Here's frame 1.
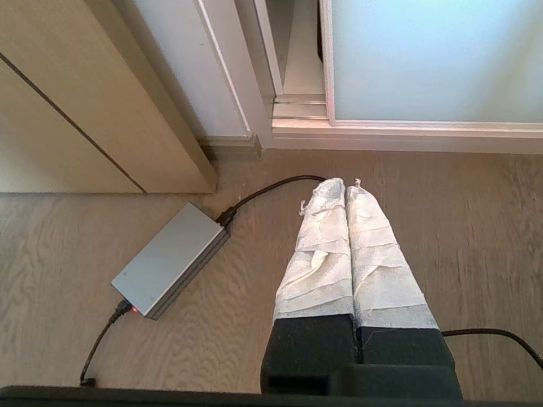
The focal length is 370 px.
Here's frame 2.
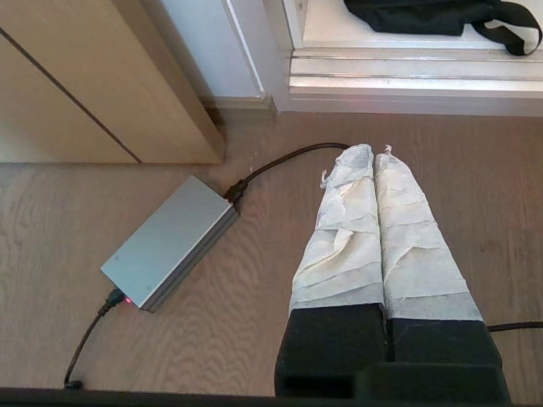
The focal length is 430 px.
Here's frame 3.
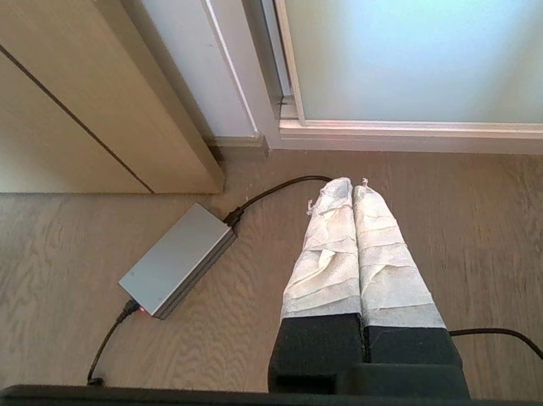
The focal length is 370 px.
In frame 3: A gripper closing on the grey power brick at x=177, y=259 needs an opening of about 4.5 inches.
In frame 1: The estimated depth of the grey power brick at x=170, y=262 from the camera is 28.1 inches.
